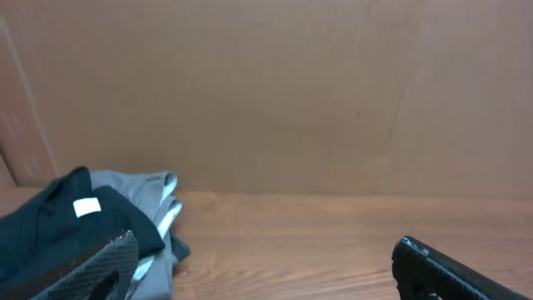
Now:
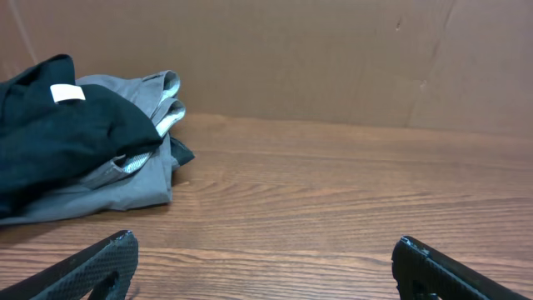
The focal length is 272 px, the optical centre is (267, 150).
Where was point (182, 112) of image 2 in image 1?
[179, 205]
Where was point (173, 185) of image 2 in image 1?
[174, 277]
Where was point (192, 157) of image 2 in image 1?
[189, 253]
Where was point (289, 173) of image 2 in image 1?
[270, 256]
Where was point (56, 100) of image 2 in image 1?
[78, 215]
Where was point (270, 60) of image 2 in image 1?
[253, 148]
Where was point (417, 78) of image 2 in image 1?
[379, 156]
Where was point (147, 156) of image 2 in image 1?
[152, 258]
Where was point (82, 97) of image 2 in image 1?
[99, 209]
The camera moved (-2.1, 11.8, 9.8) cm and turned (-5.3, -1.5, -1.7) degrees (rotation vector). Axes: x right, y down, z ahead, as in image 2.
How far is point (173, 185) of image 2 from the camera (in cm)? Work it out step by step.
Match in image 1: (174, 277)
Lens distortion: small
Corrected for the turn = (174, 277) rotated by (5.3, 1.5, 1.7) degrees = (182, 244)
Disparity in y = 244 - 185 = 59 px
Pixels from centre = 244 - 150 = 94 px
Depth = (focal length · move down - pixels from centre · move ahead) / disparity = (272 · 11.8 - 94 · 9.8) / 59 = (3209.6 - 921.2) / 59 = 2288.4 / 59 = 38.8 cm
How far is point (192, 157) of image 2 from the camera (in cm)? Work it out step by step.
Match in image 1: (189, 253)
Lens distortion: small
Corrected for the turn = (189, 253) rotated by (5.3, 1.5, 1.7) degrees = (196, 222)
Disparity in y = 222 - 157 = 65 px
Pixels from centre = 222 - 150 = 72 px
Depth = (focal length · move down - pixels from centre · move ahead) / disparity = (272 · 11.8 - 72 · 9.8) / 65 = (3209.6 - 705.6) / 65 = 2504 / 65 = 38.5 cm
